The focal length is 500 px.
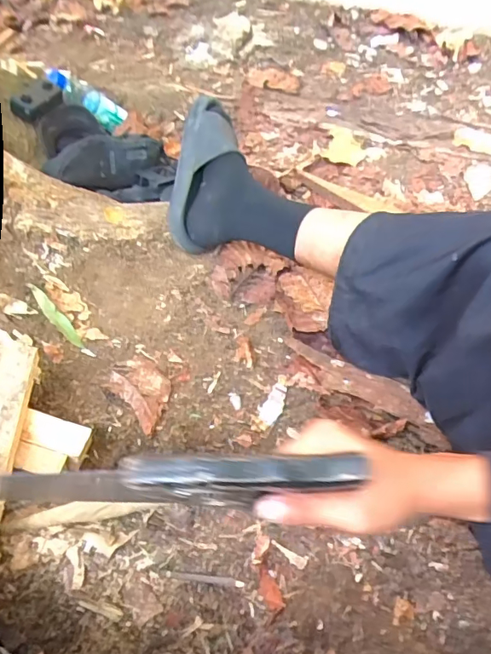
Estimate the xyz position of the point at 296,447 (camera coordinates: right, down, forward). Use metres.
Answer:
(0.038, 0.091, 0.375)

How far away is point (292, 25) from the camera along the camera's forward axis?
1682 mm

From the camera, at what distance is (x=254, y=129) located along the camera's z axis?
1.22 m

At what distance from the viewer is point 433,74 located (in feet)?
4.69

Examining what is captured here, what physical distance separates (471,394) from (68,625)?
1.471 feet

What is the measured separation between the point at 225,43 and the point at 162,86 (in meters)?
0.32

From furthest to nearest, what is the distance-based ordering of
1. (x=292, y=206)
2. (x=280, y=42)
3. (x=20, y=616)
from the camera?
(x=280, y=42)
(x=292, y=206)
(x=20, y=616)

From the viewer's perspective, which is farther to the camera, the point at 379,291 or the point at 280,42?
the point at 280,42

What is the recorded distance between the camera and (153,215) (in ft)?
2.68

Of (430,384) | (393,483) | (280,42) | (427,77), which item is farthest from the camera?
(280,42)

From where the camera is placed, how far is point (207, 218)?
78.2cm

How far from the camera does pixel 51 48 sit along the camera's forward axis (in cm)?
154.5

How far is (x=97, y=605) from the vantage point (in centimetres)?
44.5

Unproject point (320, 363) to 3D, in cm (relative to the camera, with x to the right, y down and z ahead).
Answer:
(9.9, 4.8, 66.0)

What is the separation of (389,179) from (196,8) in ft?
3.90

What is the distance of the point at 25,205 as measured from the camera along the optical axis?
727mm

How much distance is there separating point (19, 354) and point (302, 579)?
361 millimetres

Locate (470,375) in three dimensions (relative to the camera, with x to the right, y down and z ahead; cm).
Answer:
(23.7, 5.2, 52.5)

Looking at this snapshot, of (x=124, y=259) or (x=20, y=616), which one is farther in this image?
(x=124, y=259)

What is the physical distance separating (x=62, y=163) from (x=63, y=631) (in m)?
0.72

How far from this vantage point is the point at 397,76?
1.43 meters

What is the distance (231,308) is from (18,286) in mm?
297

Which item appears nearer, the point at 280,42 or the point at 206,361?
the point at 206,361
